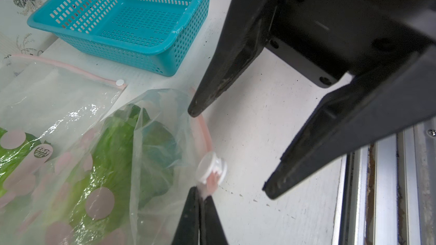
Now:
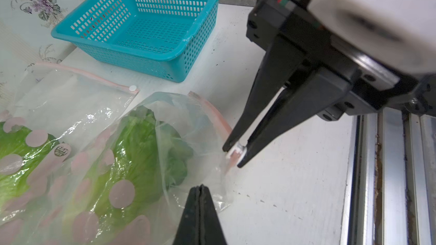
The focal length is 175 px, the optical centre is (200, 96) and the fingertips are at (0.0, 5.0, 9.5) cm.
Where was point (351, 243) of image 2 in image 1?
[342, 241]
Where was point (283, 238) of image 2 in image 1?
[276, 238]
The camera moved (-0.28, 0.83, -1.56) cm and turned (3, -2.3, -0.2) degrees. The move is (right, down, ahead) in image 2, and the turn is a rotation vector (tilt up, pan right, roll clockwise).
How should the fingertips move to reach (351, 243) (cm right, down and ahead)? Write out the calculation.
Same point in image 1: (342, 241)
Lens distortion: small
Without the rotation = (342, 241) rotated by (-3, 2.3, 0.2) degrees = (361, 263)
Parallax in y = 263 - 243 = 20 px
Pixels from centre = 263 - 96 = 167 px
Depth = (focal length × move down - pixels from centre × move ahead) / parallax = (175 × 0.83 - 167 × (-1.56)) / 20 = (145.25 - (-260.52)) / 20 = 405.77 / 20 = 20.3 cm
Right of the camera ≈ 17.5 cm
Down from the camera ≈ 16.0 cm
Offset = (right, down, depth) - fingertips = (17.5, 16.0, 20.3) - (0.0, 5.0, 9.5) = (17.5, 11.0, 10.8) cm
Between the fingers? no
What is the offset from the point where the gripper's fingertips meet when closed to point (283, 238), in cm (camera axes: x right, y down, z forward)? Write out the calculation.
Same point in image 1: (276, 238)
Lens distortion: small
Without the rotation = (276, 238) rotated by (-3, 2.3, 0.2) degrees = (288, 257)
Parallax in y = 257 - 238 = 19 px
Pixels from centre = 257 - 96 = 161 px
Depth = (focal length × move down - pixels from centre × move ahead) / parallax = (175 × 0.83 - 161 × (-1.56)) / 19 = (145.25 - (-251.16)) / 19 = 396.41 / 19 = 20.9 cm
Right of the camera ≈ 9.9 cm
Down from the camera ≈ 16.0 cm
Offset = (right, down, depth) - fingertips = (9.9, 16.0, 20.9) - (0.0, 5.0, 9.5) = (9.9, 11.0, 11.4) cm
Between the fingers? no
